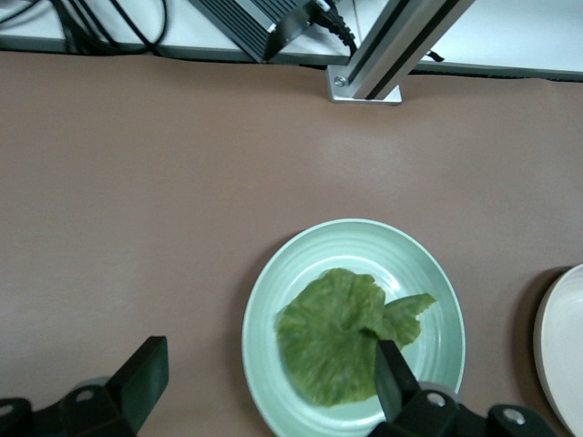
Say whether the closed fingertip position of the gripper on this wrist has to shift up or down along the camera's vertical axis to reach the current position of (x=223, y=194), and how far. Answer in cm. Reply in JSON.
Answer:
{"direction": "up", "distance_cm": 8.7}

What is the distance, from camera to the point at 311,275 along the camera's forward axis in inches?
12.13

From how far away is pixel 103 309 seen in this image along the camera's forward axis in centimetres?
26.9

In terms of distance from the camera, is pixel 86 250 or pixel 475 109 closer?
pixel 86 250

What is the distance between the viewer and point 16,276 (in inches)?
10.20

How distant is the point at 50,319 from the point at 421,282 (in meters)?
0.307

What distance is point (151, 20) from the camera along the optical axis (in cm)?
33.7

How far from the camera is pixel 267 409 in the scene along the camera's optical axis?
0.261m

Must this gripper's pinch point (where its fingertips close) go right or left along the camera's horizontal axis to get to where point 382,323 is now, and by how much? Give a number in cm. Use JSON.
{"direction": "right", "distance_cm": 8.5}

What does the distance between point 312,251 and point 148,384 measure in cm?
19.3

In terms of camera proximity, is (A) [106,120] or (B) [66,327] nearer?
(B) [66,327]

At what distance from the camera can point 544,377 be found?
1.089 feet

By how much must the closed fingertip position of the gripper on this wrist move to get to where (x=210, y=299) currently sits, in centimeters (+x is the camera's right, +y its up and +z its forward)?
(-5.8, -0.1, 12.7)

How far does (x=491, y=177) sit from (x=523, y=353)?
18.8cm

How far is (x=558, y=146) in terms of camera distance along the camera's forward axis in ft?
1.425

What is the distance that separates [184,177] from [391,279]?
209 millimetres

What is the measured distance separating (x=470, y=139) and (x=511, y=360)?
0.780ft

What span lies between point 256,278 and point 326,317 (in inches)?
2.69

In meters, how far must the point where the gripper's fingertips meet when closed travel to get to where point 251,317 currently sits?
0.112

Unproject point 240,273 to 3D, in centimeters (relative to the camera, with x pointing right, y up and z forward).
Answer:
(-4.6, -4.4, 30.1)

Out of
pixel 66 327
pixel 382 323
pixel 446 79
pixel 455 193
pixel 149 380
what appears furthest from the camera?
pixel 446 79

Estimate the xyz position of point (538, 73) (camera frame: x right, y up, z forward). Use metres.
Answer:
(0.319, 0.195, 0.457)

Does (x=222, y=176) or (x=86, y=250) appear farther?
(x=222, y=176)

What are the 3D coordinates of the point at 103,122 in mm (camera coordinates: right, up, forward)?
(-163, 86, 300)

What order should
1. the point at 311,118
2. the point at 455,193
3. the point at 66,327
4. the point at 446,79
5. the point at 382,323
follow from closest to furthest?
the point at 66,327, the point at 382,323, the point at 311,118, the point at 455,193, the point at 446,79

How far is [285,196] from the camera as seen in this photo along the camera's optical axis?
0.327 metres

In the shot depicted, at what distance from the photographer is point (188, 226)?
0.299 meters
